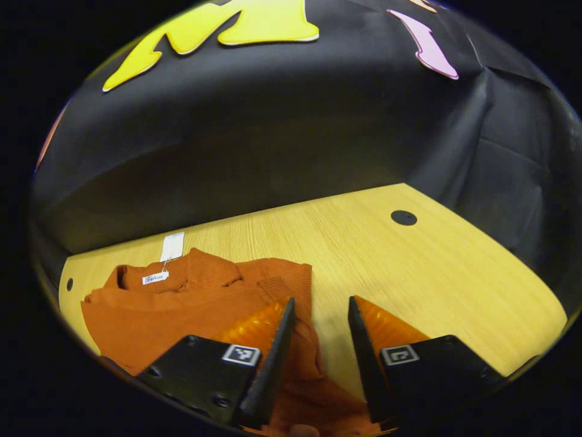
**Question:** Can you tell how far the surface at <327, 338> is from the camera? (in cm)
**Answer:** 17.3 centimeters

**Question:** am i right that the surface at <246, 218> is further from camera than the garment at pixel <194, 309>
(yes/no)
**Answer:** yes

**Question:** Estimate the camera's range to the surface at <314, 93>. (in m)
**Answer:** 0.250 meters

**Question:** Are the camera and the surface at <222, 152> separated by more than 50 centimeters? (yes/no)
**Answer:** no

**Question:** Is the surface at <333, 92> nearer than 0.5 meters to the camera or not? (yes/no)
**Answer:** yes

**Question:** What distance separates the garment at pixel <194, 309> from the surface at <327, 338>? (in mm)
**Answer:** 171 millimeters

